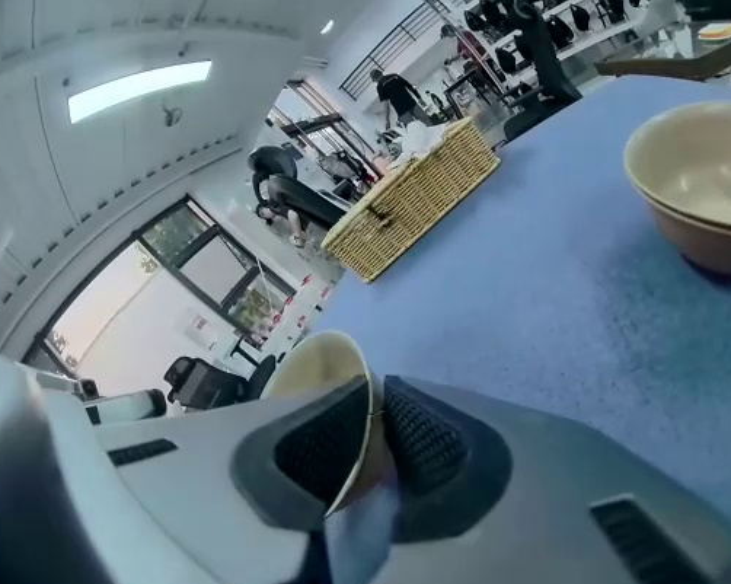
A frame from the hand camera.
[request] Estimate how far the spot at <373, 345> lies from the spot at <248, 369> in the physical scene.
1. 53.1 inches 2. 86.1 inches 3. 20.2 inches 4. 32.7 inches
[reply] 2. 86.1 inches
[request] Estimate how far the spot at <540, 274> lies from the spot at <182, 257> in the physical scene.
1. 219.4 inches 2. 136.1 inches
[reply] 2. 136.1 inches
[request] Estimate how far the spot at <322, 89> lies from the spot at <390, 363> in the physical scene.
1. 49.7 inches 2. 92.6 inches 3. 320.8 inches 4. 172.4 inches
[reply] 3. 320.8 inches
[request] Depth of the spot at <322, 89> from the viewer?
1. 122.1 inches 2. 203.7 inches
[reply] 2. 203.7 inches
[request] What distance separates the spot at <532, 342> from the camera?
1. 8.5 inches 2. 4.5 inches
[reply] 2. 4.5 inches
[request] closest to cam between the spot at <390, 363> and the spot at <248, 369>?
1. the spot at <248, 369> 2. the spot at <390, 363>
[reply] 2. the spot at <390, 363>
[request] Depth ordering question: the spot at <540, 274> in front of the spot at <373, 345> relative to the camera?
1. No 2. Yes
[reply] 2. Yes
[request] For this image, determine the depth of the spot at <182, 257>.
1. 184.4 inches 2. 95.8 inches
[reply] 2. 95.8 inches
